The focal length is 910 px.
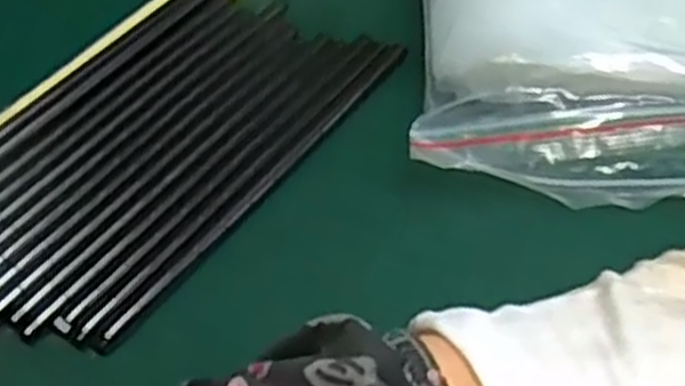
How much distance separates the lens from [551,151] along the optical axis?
348 mm

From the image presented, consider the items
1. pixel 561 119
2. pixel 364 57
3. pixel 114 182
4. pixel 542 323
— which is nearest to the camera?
pixel 542 323

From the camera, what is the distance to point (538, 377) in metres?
0.237

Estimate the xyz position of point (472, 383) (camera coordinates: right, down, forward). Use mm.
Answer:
(33, 49, 232)

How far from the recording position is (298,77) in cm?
38.5

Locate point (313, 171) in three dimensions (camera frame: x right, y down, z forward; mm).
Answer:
(-11, -8, 353)

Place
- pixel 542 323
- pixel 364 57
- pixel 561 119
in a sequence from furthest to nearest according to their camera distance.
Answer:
1. pixel 364 57
2. pixel 561 119
3. pixel 542 323

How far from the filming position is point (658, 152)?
0.345m

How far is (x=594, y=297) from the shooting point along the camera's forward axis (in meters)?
0.278

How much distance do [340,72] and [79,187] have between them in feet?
0.381

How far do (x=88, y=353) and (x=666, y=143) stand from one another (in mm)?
226

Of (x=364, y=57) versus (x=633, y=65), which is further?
(x=364, y=57)

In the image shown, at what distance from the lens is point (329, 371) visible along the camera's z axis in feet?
0.700

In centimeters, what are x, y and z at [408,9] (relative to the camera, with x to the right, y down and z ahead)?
(2.9, -8.2, 40.4)

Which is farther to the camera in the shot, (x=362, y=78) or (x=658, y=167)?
(x=362, y=78)

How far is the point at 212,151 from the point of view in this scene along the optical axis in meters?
0.359

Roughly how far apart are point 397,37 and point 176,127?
0.336ft

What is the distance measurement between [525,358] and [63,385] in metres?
0.156

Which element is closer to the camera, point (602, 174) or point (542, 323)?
point (542, 323)

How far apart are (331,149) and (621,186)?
11.2cm

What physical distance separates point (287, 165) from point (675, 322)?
0.157 metres

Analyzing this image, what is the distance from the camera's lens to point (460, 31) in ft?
1.153

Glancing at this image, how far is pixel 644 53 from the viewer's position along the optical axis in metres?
0.319
